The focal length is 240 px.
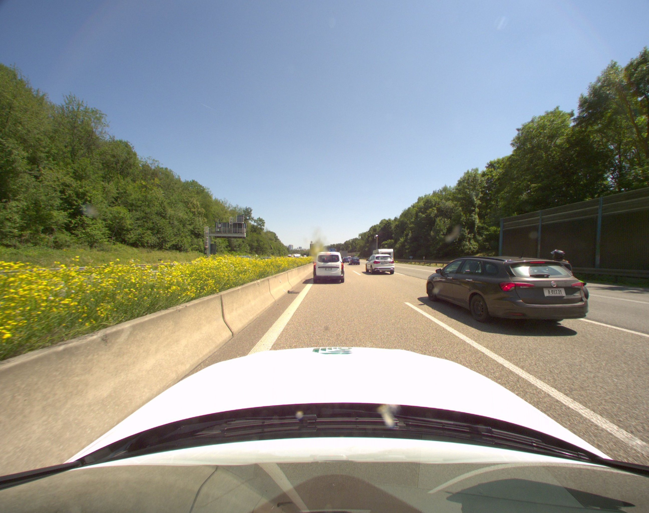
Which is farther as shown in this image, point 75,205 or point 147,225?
point 147,225

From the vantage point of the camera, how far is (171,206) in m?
56.4

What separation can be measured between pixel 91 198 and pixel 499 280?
47.7 metres

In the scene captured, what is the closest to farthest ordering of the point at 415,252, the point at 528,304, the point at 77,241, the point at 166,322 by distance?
the point at 166,322
the point at 528,304
the point at 77,241
the point at 415,252

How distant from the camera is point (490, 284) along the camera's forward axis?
5151 millimetres

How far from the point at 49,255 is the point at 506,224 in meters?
42.7

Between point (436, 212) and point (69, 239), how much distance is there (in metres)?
59.5

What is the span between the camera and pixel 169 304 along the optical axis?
131 inches

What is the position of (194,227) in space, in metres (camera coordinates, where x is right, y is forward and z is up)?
(-33.72, 60.72, 6.77)

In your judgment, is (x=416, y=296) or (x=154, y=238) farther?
(x=154, y=238)

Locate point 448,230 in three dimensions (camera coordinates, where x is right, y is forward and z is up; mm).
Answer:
(24203, 49360, 4870)

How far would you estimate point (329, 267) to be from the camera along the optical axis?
13200 mm

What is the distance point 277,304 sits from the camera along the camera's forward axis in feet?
24.9

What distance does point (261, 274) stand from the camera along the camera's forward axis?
27.1 ft

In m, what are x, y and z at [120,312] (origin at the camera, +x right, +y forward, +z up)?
(-2.23, 2.59, -0.60)

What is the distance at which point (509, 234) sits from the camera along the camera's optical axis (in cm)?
2139

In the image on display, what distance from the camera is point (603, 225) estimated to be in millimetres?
13984

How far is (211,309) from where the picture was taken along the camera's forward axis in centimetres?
424

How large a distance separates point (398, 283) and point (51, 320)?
41.9 ft

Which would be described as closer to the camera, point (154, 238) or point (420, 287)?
point (420, 287)

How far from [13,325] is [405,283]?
1292 cm

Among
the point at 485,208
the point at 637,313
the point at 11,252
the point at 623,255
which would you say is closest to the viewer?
the point at 637,313

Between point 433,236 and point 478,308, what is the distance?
47.4m
